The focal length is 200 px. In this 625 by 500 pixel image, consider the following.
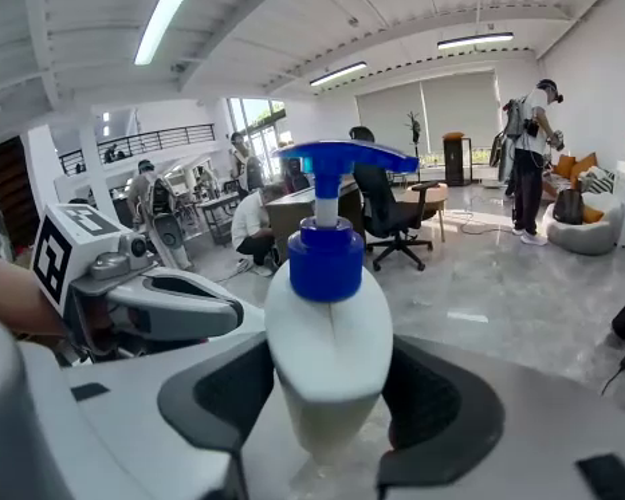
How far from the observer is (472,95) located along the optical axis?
9.654ft

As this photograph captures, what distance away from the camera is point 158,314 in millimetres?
134

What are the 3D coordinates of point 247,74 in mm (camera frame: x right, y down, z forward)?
(-1273, -3200, 2934)

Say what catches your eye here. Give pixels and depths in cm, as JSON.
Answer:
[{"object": "bottle", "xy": [331, 349], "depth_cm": 6.5}]

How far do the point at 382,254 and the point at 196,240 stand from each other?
312.6 cm

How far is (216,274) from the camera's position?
2.467 meters

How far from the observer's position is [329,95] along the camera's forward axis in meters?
4.650

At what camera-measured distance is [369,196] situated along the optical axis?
4.990 feet

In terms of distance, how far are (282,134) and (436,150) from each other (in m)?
4.638

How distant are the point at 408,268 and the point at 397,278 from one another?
164mm

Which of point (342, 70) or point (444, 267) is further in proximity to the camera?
point (342, 70)

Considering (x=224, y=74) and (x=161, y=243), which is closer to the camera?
(x=161, y=243)

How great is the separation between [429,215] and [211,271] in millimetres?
2619

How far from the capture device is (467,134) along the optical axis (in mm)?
3405

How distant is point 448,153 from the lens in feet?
11.421

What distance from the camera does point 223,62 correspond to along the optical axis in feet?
7.542

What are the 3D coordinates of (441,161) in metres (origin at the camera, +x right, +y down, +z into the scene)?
(3.087, -2.120, 4.037)
